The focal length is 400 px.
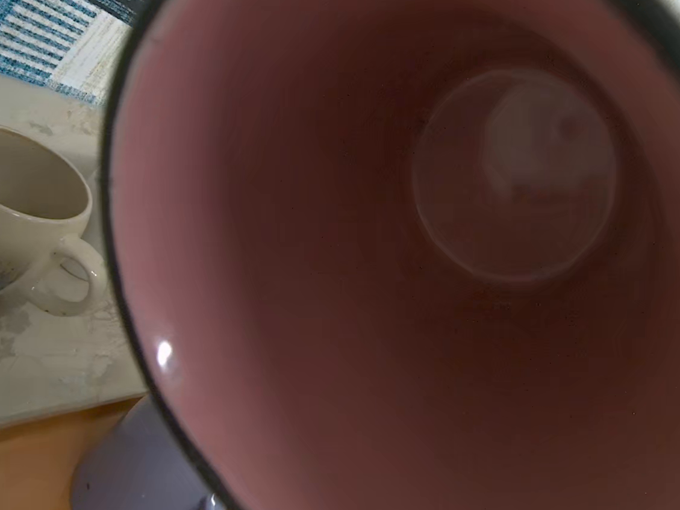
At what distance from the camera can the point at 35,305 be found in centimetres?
36.8

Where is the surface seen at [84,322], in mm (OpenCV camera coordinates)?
(-208, 51, 388)

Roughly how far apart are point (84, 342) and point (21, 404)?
0.065 meters

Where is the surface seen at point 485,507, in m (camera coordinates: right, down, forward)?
(0.025, 0.039, 0.067)

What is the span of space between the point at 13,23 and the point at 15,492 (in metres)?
0.468

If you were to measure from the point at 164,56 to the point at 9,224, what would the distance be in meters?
0.290

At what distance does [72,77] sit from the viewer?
593 mm

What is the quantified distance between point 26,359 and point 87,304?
56 mm

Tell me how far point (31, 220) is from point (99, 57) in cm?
39.2

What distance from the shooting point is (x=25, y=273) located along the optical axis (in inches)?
12.47

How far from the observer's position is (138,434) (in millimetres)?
286

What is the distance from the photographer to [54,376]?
0.345 m

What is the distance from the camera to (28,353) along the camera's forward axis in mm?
341

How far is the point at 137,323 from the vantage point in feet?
0.229

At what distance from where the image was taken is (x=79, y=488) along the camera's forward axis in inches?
11.81

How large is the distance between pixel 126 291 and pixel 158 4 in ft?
0.128

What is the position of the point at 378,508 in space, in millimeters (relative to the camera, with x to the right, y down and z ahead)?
(7, 39, 70)

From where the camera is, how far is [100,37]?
569mm
